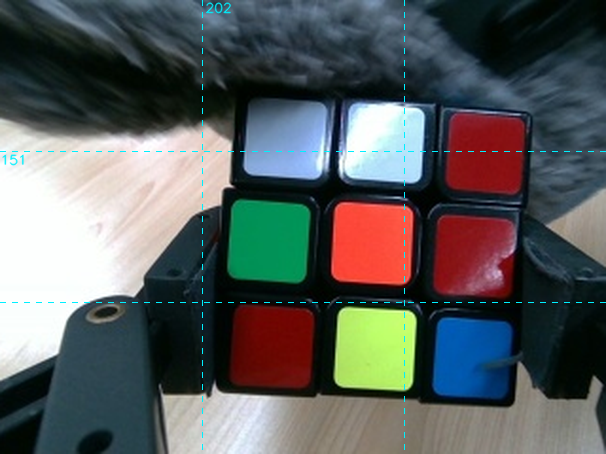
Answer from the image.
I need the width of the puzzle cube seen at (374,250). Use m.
about 0.061 meters
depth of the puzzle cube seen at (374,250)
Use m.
about 0.083 meters
